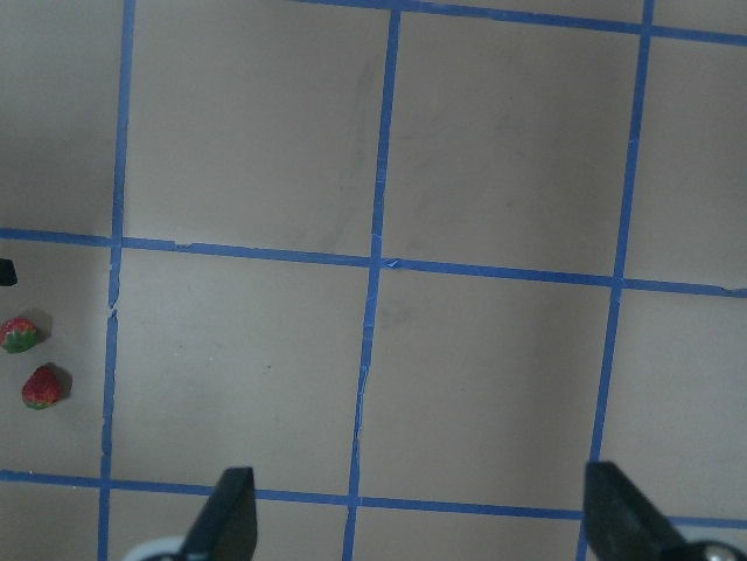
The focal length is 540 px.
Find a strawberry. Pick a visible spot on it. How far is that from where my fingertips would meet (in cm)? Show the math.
Where the fingertips would meet: at (416, 477), depth ≈ 16.0 cm
Strawberry: at (19, 336), depth ≈ 49.3 cm
Ahead = object depth − fingertip depth = 49.3 − 16.0 = 33.3 cm
Right of the fingertips ≈ -33.7 cm
Down from the fingertips ≈ -0.9 cm
Total distance = √(ahead² + right² + down²) = √(33.3² + (-33.7)² + (-0.9)²) = 47.4 cm
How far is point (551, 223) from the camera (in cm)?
52.0
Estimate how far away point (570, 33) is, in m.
0.502
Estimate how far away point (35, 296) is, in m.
0.512
